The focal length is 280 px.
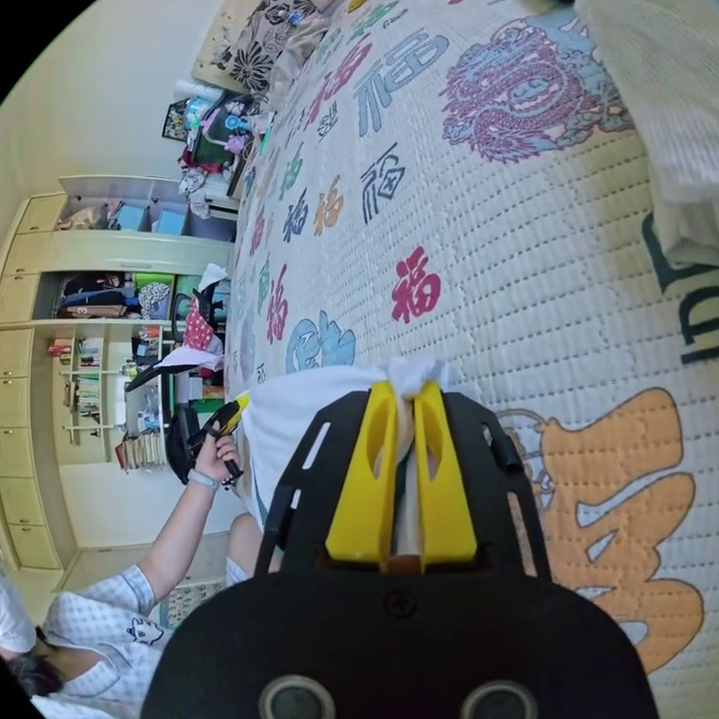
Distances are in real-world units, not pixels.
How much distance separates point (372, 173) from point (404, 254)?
95 mm

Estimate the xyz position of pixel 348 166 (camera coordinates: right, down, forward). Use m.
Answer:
(-0.017, -0.185, 0.237)

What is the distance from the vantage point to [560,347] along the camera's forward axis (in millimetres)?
87

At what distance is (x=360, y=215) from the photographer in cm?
21.0

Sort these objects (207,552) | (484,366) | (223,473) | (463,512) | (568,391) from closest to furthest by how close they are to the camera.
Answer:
(463,512), (568,391), (484,366), (223,473), (207,552)

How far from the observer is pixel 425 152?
151mm

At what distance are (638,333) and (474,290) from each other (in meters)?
0.074

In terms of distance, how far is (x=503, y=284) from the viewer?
10.8cm

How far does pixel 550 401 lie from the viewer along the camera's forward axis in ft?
0.290

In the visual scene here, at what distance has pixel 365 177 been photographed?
20.9 centimetres

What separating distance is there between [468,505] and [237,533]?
26.97 inches

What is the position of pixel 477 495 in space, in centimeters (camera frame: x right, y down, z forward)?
(3.1, 3.6, 6.3)

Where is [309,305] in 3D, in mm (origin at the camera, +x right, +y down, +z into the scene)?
(-51, -55, 279)

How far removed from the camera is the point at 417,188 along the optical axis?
15.6cm

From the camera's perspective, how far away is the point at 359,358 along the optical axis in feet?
0.663

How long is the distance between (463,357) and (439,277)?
0.046m

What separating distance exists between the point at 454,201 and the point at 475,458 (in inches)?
5.14

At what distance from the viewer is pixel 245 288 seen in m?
0.622

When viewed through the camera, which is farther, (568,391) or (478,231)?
(478,231)

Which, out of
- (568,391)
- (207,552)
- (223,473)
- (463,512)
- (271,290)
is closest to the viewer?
(463,512)

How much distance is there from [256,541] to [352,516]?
2.046ft

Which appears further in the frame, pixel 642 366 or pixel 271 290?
pixel 271 290

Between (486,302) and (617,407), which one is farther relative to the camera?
(486,302)
